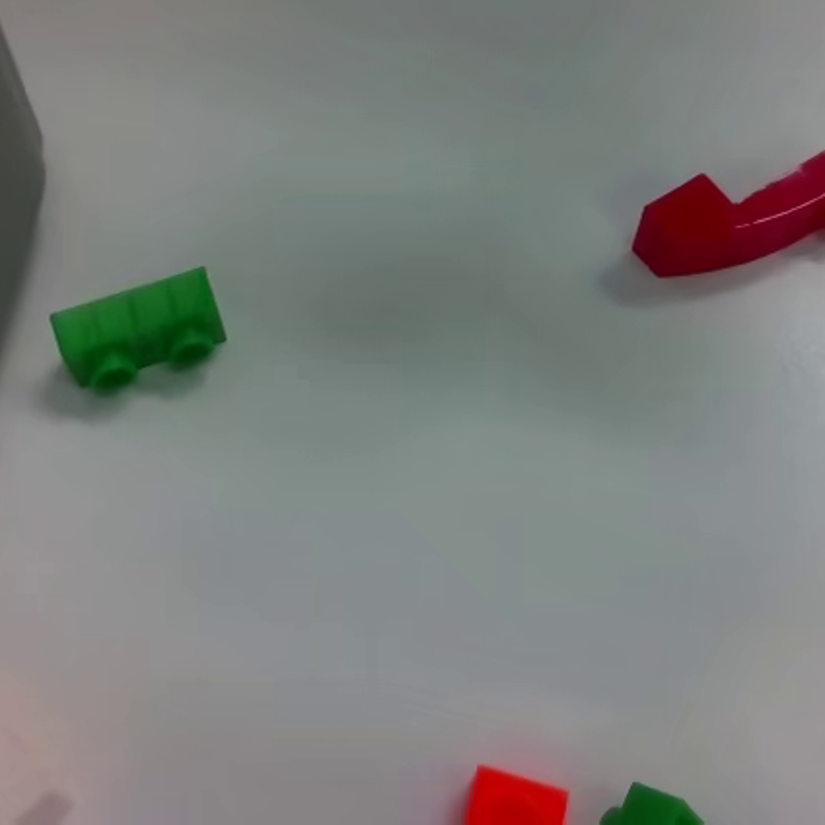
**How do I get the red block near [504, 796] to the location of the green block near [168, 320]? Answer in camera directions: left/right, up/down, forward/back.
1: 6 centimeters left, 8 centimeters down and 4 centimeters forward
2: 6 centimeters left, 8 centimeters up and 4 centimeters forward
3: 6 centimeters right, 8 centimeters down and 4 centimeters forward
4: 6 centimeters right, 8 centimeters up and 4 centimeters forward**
2

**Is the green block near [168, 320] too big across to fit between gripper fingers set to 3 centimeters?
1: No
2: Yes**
1

